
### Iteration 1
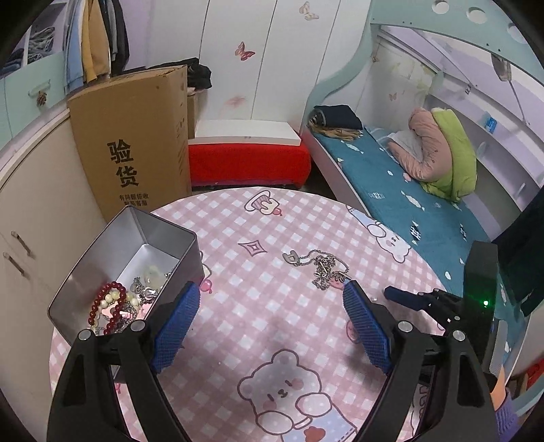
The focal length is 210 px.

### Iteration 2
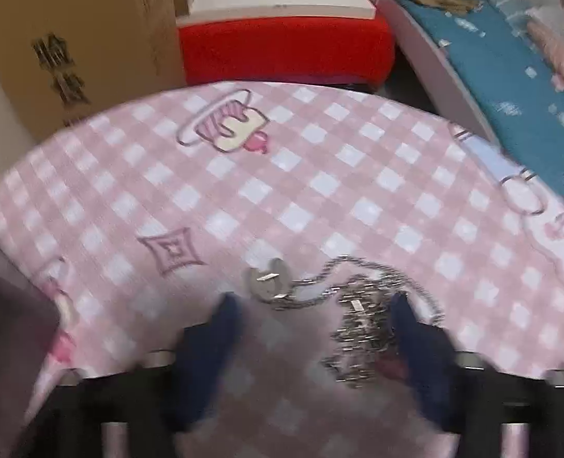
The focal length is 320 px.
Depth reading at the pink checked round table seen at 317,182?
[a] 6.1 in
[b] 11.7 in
[a]

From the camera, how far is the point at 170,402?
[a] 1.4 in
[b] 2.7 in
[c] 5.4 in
[b]

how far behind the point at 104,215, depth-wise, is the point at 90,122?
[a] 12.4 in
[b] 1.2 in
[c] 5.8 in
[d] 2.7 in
[b]

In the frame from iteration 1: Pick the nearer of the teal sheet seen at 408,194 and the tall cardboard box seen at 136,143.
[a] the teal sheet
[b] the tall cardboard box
[b]

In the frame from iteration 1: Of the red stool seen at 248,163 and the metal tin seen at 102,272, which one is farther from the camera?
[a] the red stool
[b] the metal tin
[a]

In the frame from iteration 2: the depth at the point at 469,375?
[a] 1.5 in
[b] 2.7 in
[b]

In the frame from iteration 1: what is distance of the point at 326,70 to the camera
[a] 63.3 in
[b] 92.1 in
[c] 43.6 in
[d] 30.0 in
[c]

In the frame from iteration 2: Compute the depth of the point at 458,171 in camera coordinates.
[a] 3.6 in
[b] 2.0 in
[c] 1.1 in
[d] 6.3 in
[d]

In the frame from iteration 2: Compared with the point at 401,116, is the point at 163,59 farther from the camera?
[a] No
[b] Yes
[b]

